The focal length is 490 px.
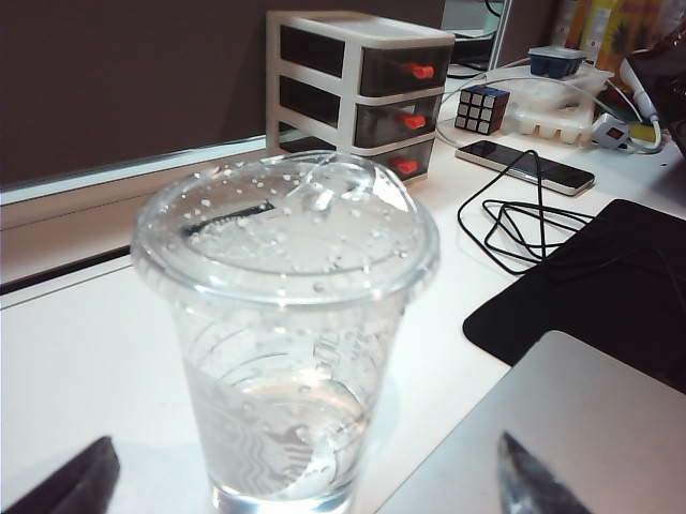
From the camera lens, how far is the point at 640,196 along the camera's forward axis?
23.31 inches

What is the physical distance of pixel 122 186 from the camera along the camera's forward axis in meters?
0.494

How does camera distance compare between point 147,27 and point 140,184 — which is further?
point 140,184

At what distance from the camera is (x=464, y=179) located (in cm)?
60.1

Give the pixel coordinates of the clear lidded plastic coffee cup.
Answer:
(286, 333)

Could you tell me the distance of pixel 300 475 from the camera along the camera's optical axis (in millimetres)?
172

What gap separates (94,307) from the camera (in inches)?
13.12

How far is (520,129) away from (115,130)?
575mm

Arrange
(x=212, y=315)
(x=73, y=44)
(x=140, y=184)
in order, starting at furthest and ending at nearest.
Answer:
(x=140, y=184)
(x=73, y=44)
(x=212, y=315)

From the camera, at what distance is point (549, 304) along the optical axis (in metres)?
0.372

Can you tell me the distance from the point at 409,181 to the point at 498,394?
0.339m

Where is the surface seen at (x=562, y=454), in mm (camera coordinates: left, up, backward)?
(-102, -96, -238)

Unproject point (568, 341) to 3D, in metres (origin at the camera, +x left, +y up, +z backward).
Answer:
(-0.140, -0.053, -0.315)

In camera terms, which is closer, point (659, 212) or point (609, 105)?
point (659, 212)

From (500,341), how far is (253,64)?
0.381m

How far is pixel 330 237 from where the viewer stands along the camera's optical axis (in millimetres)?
149

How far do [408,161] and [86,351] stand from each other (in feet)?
1.204

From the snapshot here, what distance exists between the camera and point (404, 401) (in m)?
0.287
